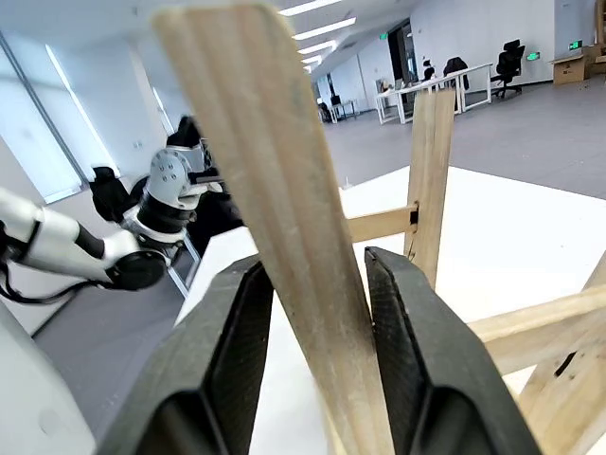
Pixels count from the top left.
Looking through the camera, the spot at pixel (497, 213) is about 49 cm away.
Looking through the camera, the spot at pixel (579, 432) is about 16 cm away.
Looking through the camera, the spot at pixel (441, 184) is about 22 cm away.
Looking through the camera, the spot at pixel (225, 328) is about 6 cm away.
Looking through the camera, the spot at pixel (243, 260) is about 9 cm away.
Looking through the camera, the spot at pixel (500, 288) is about 34 cm away.
